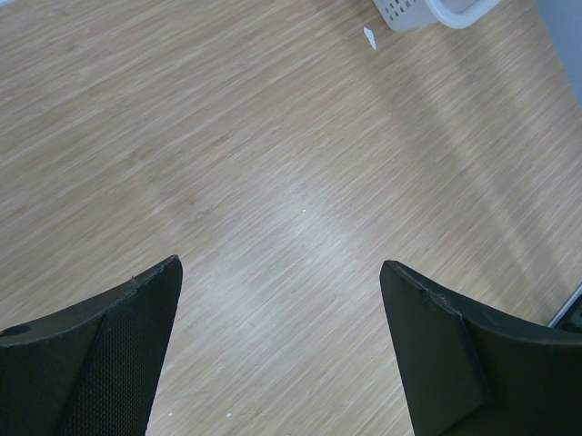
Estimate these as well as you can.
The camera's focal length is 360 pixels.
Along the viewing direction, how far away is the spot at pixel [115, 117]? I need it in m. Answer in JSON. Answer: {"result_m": 0.335}
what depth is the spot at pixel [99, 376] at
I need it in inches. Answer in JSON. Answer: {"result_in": 3.2}
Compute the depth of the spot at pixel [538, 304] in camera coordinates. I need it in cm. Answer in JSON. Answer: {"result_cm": 55.1}
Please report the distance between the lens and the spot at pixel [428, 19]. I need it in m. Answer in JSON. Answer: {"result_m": 0.373}
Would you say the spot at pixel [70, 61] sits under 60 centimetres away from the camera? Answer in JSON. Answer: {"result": true}
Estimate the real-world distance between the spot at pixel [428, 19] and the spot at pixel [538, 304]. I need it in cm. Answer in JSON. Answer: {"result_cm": 45.7}
